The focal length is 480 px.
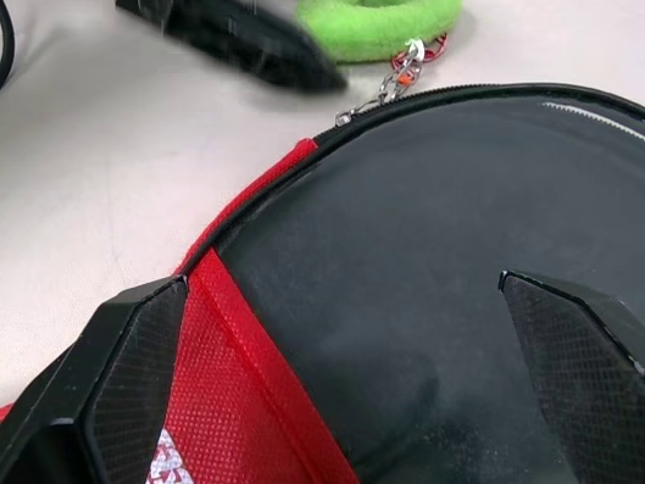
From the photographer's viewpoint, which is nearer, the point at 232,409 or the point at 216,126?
the point at 232,409

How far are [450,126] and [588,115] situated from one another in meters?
0.055

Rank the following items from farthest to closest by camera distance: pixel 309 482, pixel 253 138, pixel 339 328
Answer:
1. pixel 253 138
2. pixel 339 328
3. pixel 309 482

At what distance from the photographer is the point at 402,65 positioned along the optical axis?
0.214m

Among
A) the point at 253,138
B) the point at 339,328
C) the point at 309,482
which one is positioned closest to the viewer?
the point at 309,482

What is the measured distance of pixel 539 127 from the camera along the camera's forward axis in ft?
0.616

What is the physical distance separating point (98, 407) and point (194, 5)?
0.176 m

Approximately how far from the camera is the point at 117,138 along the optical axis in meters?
0.207

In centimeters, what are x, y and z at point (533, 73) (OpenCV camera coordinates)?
(9.4, -7.5, 22.1)

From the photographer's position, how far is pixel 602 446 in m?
0.073

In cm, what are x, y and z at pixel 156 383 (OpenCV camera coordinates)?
(-2.9, 2.5, 8.2)

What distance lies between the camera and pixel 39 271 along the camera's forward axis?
17.4 centimetres

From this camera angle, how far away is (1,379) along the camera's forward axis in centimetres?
15.3

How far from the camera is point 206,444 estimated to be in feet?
0.387

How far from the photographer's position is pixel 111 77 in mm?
226

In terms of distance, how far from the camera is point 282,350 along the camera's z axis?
0.145 m

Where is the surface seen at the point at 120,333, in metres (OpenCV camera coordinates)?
(-0.031, 0.014, 0.071)

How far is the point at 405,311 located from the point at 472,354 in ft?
0.077

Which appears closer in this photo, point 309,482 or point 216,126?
point 309,482

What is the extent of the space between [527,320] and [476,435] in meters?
0.053

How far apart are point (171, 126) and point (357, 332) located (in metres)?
0.126

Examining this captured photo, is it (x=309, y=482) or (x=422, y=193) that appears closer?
(x=309, y=482)
